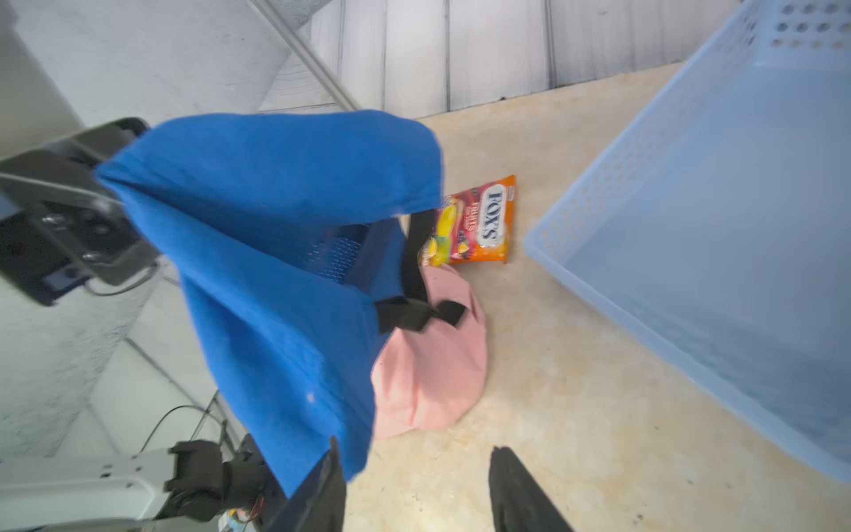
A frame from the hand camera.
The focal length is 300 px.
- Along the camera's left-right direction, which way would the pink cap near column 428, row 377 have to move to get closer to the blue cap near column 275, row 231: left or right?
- left
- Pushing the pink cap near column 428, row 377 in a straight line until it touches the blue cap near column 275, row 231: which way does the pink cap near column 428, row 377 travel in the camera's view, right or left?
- left
